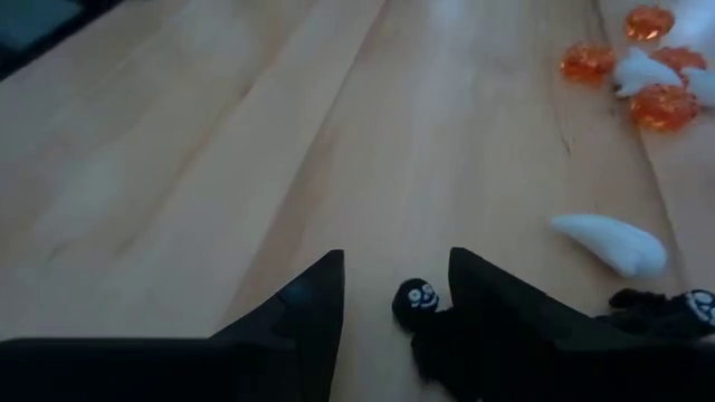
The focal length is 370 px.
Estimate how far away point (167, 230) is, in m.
0.133
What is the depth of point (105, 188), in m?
0.148
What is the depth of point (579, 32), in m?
0.204
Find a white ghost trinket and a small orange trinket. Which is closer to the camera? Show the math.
White ghost trinket: at (629, 249), depth ≈ 11.1 cm
Small orange trinket: at (664, 106), depth ≈ 15.4 cm
Compare the depths: 11.1 < 15.4
Closer to the camera: white ghost trinket
